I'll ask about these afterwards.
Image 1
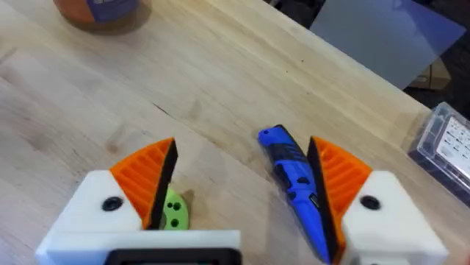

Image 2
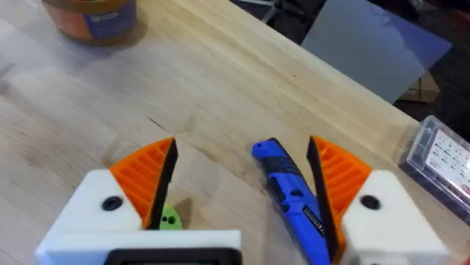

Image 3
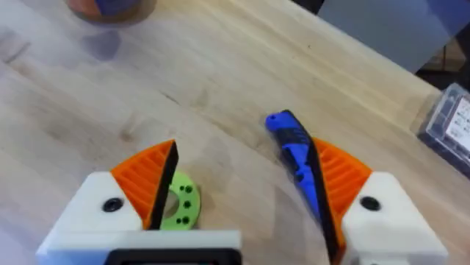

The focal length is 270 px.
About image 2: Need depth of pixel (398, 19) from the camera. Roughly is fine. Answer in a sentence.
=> The camera is 121 centimetres from pixel (398, 19).
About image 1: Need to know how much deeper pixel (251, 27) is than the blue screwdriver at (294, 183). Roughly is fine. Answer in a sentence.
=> Pixel (251, 27) is 14 centimetres farther back.
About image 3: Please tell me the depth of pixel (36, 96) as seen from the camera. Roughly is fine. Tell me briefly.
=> Somewhere near 37 centimetres.
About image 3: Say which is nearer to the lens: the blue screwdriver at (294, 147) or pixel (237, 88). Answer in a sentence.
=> The blue screwdriver at (294, 147) is closer to the camera.
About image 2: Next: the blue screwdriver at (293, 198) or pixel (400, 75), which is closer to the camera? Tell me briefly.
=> Going with the blue screwdriver at (293, 198).
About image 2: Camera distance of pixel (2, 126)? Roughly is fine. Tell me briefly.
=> Around 35 centimetres.
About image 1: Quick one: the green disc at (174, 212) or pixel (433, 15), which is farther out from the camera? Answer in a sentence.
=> That's pixel (433, 15).
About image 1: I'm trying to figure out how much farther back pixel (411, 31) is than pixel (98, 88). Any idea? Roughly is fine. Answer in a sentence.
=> Pixel (411, 31) is farther by 85 centimetres.
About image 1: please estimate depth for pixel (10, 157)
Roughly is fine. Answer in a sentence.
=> It's about 33 centimetres away.
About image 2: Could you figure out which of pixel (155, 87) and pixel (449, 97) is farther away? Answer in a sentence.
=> That's pixel (449, 97).
